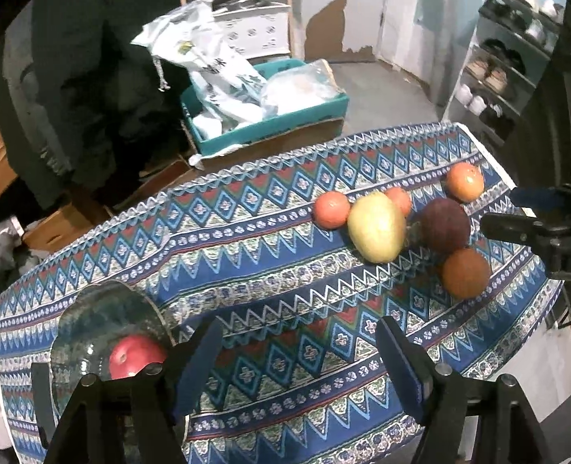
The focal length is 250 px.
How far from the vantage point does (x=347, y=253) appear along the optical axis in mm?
294

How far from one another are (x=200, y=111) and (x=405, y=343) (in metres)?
0.621

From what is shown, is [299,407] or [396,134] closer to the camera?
[299,407]

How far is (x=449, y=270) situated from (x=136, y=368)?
1.138ft

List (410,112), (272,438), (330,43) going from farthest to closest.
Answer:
(330,43) → (410,112) → (272,438)

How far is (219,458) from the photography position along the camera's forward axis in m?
0.163

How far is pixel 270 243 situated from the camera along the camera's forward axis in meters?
0.296

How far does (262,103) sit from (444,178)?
1.298 ft

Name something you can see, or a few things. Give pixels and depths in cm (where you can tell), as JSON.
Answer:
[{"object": "teal crate", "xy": [266, 121], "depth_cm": 44.9}, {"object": "yellow-green fruit", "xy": [375, 227], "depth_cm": 25.0}, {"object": "dark red apple", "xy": [445, 226], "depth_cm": 25.4}, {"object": "patterned tablecloth", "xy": [259, 262], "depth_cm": 28.1}, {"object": "glass bowl", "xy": [97, 324]}]

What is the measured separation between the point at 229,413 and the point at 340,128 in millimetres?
599

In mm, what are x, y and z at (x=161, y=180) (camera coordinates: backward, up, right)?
(-676, 161, -375)

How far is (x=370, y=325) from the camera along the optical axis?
0.245 metres

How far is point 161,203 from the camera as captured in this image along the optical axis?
0.322 meters

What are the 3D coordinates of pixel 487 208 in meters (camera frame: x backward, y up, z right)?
(-0.313, 0.047, 0.334)

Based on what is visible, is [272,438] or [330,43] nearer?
[272,438]

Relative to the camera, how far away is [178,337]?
8.95 inches

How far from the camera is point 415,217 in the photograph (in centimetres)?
32.1

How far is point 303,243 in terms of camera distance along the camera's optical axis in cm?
29.9
